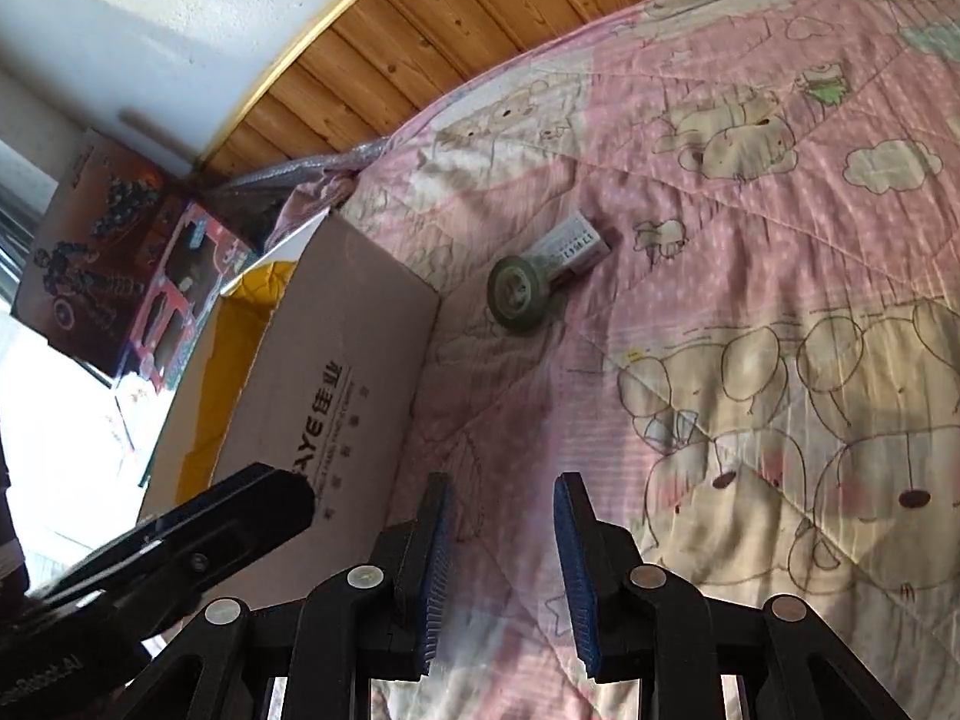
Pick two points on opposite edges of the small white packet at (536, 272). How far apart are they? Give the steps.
True size ≈ 9.0 cm
Edges: (493, 316), (588, 221)
Size in the image = √((588 - 493)² + (316 - 221)²) = 134 px
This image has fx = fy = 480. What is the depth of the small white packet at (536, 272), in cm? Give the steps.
Distance = focal length × true size / size in the image = 480 × 9.0 / 134 = 32.2 cm
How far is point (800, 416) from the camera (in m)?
0.176
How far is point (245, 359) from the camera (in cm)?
45.4
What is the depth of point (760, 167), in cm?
24.3
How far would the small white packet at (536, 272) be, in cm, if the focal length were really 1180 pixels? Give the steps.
Distance = focal length × true size / size in the image = 1180 × 9.0 / 134 = 79.3 cm
